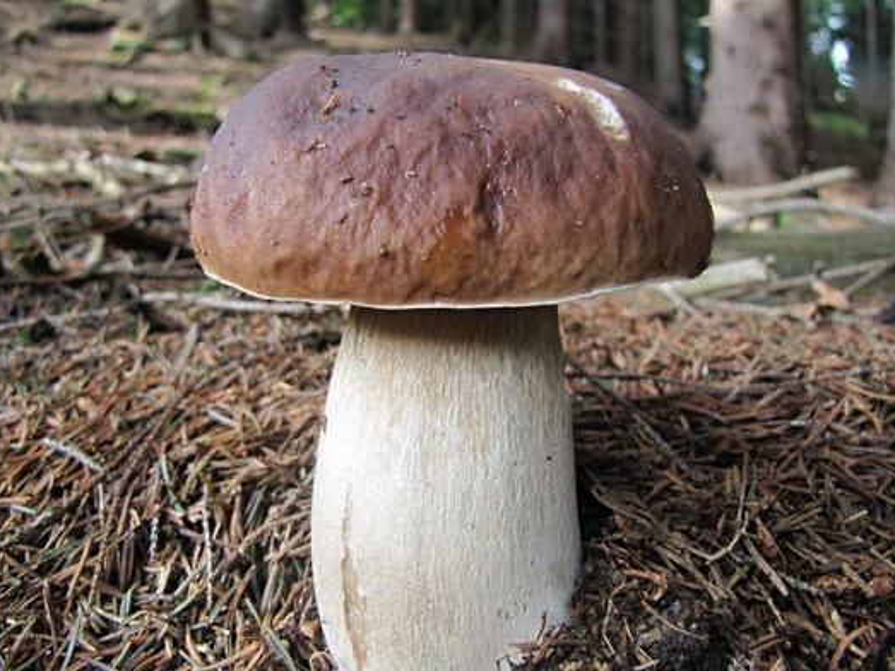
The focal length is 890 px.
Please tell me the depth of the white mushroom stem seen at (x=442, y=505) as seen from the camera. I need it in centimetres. 22cm.
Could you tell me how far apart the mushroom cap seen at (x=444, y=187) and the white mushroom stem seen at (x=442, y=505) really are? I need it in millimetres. Close to 77mm.
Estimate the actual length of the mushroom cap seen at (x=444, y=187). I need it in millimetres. Around 105mm, longest side.
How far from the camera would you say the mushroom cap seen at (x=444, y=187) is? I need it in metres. 0.18m from the camera.
